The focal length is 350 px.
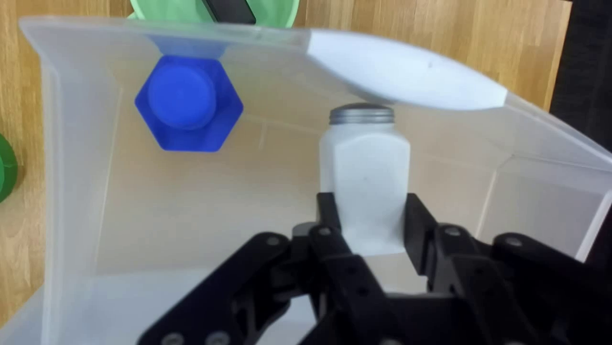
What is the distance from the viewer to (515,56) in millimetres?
480

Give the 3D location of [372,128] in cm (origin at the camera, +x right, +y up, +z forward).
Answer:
(2.9, 2.0, 15.3)

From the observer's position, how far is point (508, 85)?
487 millimetres

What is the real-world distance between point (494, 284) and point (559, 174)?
180 millimetres

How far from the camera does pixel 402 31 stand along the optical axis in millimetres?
433

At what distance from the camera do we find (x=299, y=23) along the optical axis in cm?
40.2

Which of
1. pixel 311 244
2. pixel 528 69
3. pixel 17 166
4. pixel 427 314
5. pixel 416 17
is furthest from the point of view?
pixel 528 69

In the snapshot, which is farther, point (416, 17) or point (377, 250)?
point (416, 17)

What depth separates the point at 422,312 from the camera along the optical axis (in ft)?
0.295

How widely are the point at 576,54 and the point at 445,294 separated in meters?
1.815

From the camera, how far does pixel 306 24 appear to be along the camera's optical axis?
40.5cm

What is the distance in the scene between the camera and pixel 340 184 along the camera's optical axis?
15.0 cm

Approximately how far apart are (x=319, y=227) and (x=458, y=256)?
0.156ft

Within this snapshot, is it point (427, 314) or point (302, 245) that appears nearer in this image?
point (427, 314)

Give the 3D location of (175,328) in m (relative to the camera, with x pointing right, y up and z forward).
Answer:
(-0.030, -0.036, 0.082)

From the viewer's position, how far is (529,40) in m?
0.480

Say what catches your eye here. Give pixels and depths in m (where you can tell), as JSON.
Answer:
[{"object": "seasoning bottle", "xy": [370, 178], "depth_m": 0.152}, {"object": "open drawer", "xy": [214, 201]}]

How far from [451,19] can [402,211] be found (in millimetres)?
384
